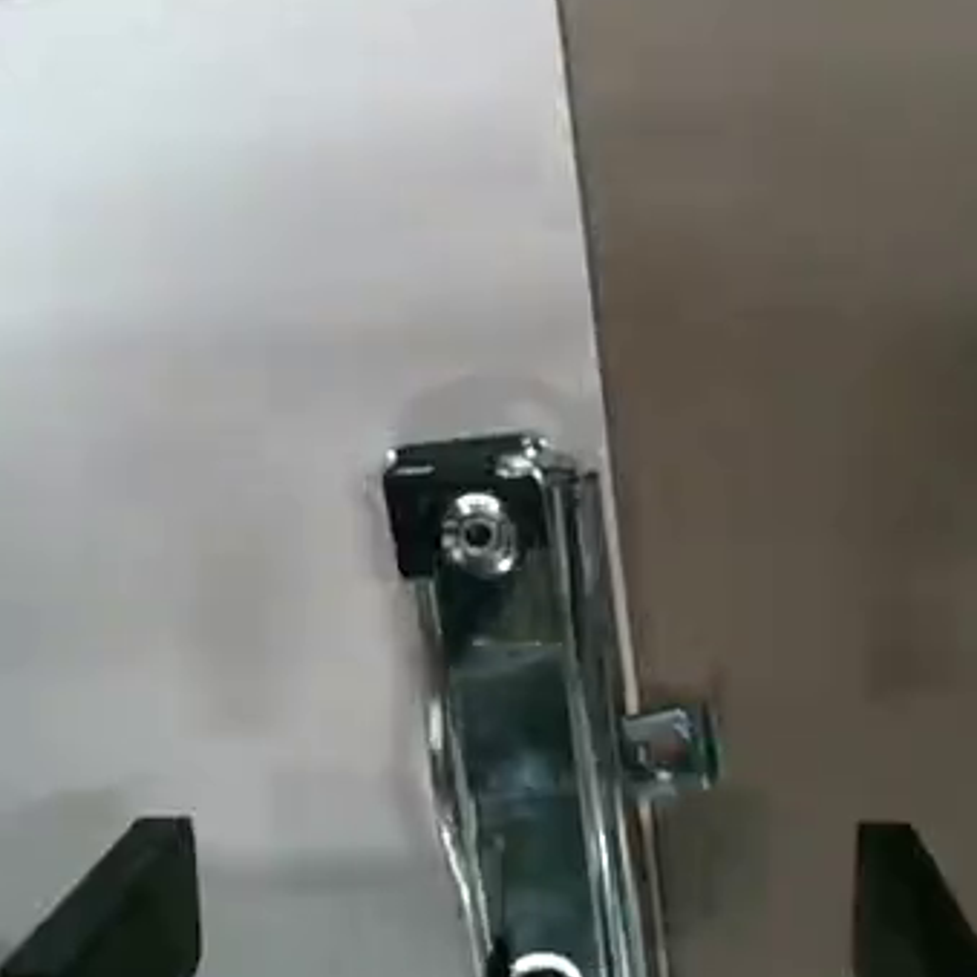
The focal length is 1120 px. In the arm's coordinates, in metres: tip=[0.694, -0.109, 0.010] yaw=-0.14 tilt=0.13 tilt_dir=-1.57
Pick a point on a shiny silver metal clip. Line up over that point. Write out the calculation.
Shiny silver metal clip: at (523, 750)
Going straight down, the gripper lands at: (534, 833)
Gap right in the picture ≈ -0.002 m
Gap up in the picture ≈ 0.013 m
Picture right, in the arm's axes = (cos(yaw), sin(yaw)) = (cos(-0.14), sin(-0.14)) = (0.990, -0.140)
Picture up, in the arm's axes = (-sin(yaw), cos(yaw)) = (0.140, 0.990)
Move = gap right × picture right + gap up × picture up = -0.002 × (0.990, -0.140) + 0.013 × (0.140, 0.990) = (0.000, 0.013) m
Goal = tip + move = (0.694, -0.109) + (0.000, 0.013) = (0.694, -0.096) m
Length of the move = √(0.000² + 0.013²) = 0.013 m
Already lined up (within 0.02 m)? 0.013 < 0.02, so yes
